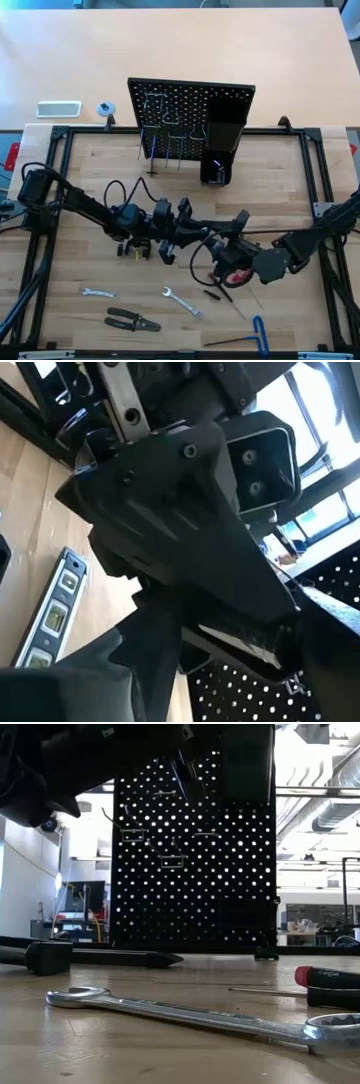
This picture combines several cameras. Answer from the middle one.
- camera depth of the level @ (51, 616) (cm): 36.1
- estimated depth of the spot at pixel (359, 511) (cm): 406.4
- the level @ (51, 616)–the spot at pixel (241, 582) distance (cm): 32.2
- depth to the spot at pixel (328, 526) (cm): 432.4
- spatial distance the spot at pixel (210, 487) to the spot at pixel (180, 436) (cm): 2.2
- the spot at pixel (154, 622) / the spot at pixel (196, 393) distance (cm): 11.0
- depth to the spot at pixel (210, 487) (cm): 10.8
